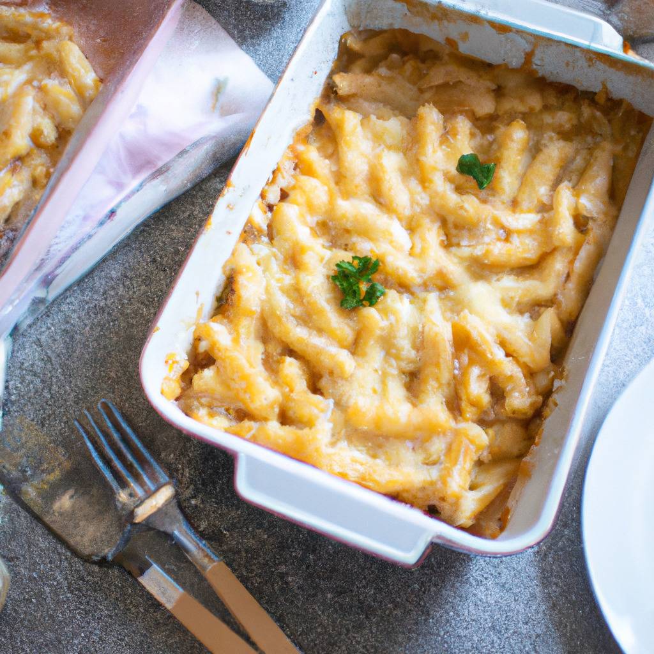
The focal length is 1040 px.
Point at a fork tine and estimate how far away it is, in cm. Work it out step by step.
Location: (126, 451)
Edges: (98, 405), (152, 490)
Apparent size = √((152 − 98)² + (490 − 405)²) = 101 px
Physical size ≈ 5.4 cm
Depth = focal length × physical size ÷ apparent size = 1040 × 5.4 ÷ 101 = 55.6 cm
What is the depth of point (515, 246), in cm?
51.6
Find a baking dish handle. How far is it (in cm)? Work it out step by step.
Location: (334, 509)
Edges: (237, 469), (429, 544)
Apparent size = √((429 − 237)² + (544 − 469)²) = 206 px
Physical size ≈ 9.6 cm
Depth = focal length × physical size ÷ apparent size = 1040 × 9.6 ÷ 206 = 48.5 cm
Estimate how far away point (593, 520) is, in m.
0.55
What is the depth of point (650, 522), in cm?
56.0
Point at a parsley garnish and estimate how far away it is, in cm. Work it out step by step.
Location: (355, 280)
Edges: (352, 257), (363, 305)
Apparent size = √((363 − 352)² + (305 − 257)²) = 49 px
Physical size ≈ 2.4 cm
Depth = focal length × physical size ÷ apparent size = 1040 × 2.4 ÷ 49 = 50.9 cm
